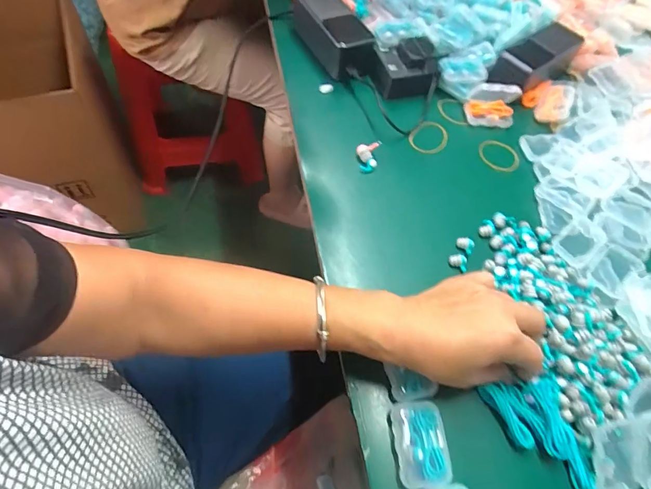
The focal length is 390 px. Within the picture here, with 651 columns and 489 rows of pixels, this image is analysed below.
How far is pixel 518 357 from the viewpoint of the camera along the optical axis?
0.872 feet

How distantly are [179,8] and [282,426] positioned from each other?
72.0cm

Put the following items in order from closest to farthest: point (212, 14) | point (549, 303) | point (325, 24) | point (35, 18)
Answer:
point (549, 303) < point (325, 24) < point (212, 14) < point (35, 18)

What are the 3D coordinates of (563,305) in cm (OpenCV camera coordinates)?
(19.7, 5.1, 32.7)

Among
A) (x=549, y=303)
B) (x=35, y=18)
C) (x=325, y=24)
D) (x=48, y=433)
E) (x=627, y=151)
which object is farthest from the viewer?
(x=35, y=18)

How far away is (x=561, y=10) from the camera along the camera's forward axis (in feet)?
1.859

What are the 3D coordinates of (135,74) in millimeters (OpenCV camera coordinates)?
(-657, -588, 1362)

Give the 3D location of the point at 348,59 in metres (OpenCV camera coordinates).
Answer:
(0.027, -0.218, 0.463)

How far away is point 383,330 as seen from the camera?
0.271m

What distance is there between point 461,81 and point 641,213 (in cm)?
24.5

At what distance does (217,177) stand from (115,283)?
1.037 meters

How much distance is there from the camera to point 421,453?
0.279 m

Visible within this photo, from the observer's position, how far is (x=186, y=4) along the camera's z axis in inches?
27.76

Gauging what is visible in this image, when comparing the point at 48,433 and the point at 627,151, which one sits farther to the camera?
the point at 627,151

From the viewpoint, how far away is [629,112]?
498mm

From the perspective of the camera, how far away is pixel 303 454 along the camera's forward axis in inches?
20.18

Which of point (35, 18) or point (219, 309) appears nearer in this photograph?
point (219, 309)

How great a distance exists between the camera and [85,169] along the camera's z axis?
1290 millimetres

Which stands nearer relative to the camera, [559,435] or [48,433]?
[48,433]

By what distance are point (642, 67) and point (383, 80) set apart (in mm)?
336

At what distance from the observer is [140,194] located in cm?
131.2

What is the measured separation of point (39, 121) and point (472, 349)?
1.448m

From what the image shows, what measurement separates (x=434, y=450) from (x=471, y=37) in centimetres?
48.9
